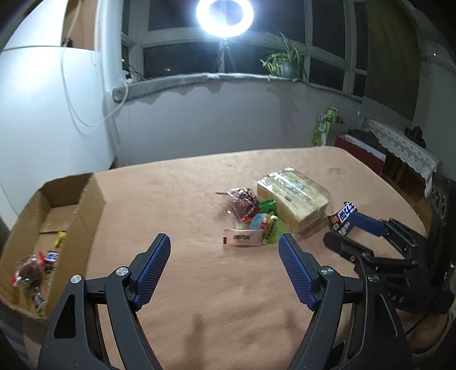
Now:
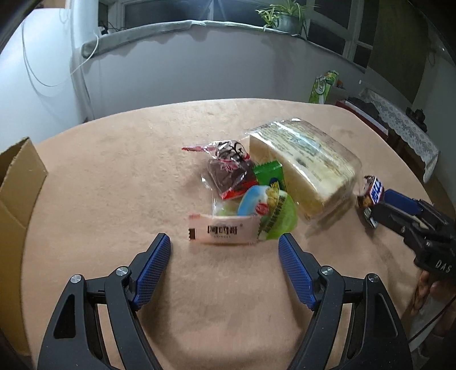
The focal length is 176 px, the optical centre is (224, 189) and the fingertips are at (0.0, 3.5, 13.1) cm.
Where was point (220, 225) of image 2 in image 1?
[241, 234]
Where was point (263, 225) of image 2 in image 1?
[264, 235]
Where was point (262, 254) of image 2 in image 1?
[265, 254]
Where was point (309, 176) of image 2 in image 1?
[291, 206]
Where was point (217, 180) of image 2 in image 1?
[237, 211]
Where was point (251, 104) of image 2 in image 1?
[260, 156]
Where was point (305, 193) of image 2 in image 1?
[289, 216]
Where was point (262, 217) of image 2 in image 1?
[263, 230]
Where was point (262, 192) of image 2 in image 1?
[263, 216]
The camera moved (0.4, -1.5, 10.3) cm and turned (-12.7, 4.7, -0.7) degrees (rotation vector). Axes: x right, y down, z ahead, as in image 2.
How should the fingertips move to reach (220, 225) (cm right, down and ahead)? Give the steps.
Match in image 1: (241, 234)
Lens distortion: too large to triangulate
Depth by eye ≈ 11.4 cm
Right of the camera = (x - centre x) * depth / focal length = (220 - 224) * 11.4 / 176 = -0.3 cm
Down from the camera = (y - centre y) * depth / focal length = (225 - 189) * 11.4 / 176 = 2.3 cm
From the fingertips = (right, down, depth) - fingertips = (-0.3, 2.3, 11.4) - (0.0, 3.5, 13.1) = (-0.3, -1.2, -1.7) cm
Between the fingers? maybe
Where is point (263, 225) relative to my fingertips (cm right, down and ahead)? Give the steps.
Match in image 1: (264, 235)
Lens distortion: too large to triangulate
Depth by eye ≈ 11.9 cm
Right of the camera ≈ 2.8 cm
Down from the camera ≈ 2.5 cm
From the fingertips = (right, down, depth) - fingertips = (2.8, 2.5, 11.9) - (0.0, 3.5, 13.1) = (2.8, -1.0, -1.2) cm
Between the fingers? maybe
